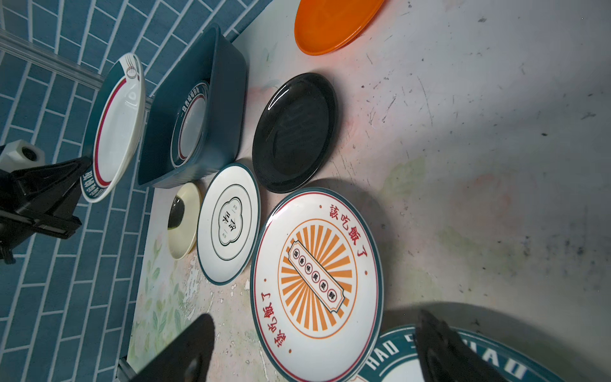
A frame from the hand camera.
Gripper direction (vertical, image) to get away from the orange plate @ (329, 21): down.
Measured against the dark teal plastic bin @ (215, 57), the orange plate @ (329, 21) falls to the right in the image.
For the teal-banded plate @ (113, 131) to be centred across the width of the image, it must move to the right.
The black plate @ (298, 122) lies, in relation to the teal-banded plate @ (113, 131), on the right side of it in the image.
the on-screen vertical direction for getting the dark teal plastic bin @ (215, 57) to the teal-banded plate @ (113, 131) is down
